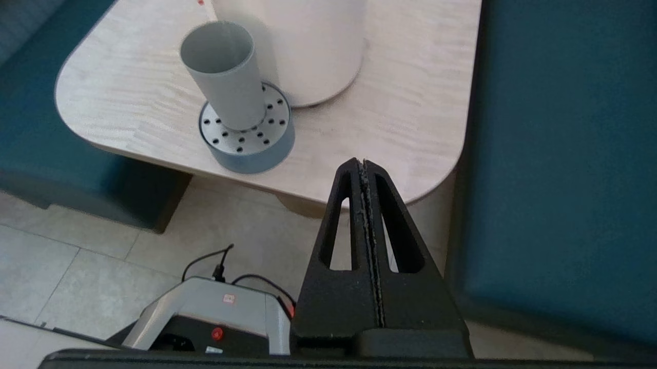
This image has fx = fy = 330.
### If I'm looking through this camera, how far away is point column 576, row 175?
30.7in

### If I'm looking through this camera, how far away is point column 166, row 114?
19.6in

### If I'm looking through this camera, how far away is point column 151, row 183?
39.5in

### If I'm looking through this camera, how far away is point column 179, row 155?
18.3in

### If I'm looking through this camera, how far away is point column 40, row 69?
37.8in

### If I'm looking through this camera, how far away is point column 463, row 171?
35.1in

